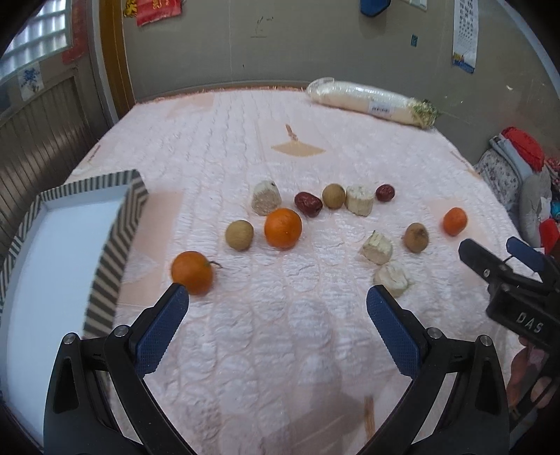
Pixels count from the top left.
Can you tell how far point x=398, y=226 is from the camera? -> 8.1in.
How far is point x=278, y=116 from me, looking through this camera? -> 14.3in.
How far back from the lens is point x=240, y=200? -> 8.6in.
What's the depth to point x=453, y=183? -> 10.7in.
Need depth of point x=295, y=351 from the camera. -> 5.1in.
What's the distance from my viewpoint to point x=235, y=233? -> 6.7in.
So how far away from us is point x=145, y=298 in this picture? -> 5.7in.
